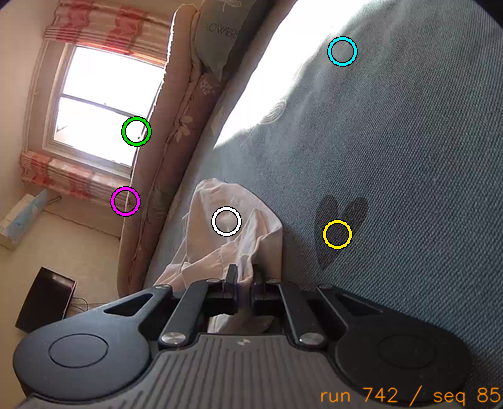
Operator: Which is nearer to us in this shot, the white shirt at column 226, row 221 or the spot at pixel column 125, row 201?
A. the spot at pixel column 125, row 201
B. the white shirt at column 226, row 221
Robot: B. the white shirt at column 226, row 221
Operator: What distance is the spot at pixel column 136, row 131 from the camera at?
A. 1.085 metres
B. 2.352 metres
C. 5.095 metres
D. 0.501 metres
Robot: B. 2.352 metres
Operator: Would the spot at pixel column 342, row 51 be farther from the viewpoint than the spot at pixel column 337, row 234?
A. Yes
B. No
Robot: A. Yes
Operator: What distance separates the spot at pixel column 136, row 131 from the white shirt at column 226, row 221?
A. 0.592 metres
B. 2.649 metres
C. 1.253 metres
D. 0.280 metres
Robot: B. 2.649 metres
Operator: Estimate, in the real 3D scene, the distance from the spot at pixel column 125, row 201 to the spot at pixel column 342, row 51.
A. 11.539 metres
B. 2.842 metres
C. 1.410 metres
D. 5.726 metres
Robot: B. 2.842 metres
